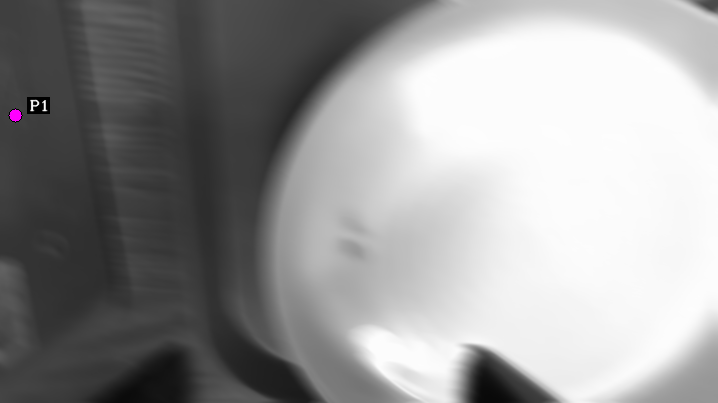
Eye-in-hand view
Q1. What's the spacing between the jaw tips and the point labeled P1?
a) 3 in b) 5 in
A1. b) 5 in

